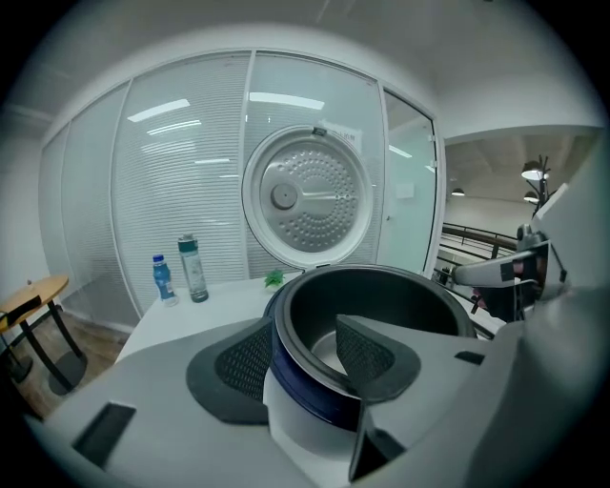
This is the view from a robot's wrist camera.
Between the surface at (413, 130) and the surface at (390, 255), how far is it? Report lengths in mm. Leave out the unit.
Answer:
1629
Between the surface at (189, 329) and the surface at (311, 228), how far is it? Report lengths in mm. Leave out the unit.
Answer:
459
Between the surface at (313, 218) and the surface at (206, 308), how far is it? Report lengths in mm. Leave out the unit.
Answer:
488
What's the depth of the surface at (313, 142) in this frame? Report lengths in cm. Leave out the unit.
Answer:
23.2
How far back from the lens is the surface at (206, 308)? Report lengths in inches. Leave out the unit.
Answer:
17.1
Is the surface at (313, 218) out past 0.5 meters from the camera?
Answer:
No.
